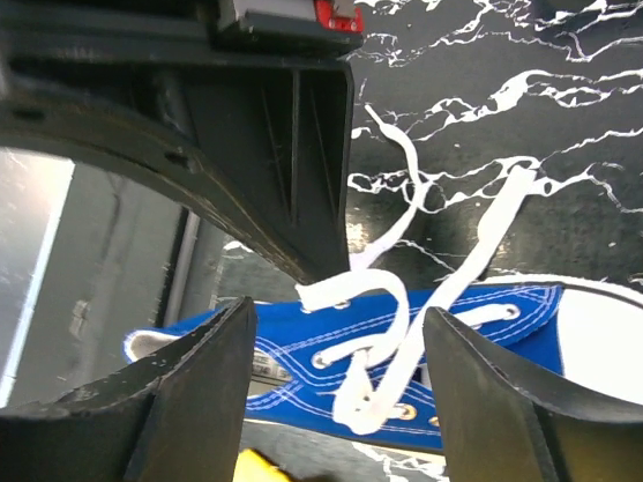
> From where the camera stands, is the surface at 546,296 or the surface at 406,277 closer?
The surface at 546,296.
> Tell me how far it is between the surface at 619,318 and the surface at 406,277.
4.3 inches.
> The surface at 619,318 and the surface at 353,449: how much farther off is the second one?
2.5 inches.
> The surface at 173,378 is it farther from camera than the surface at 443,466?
No.
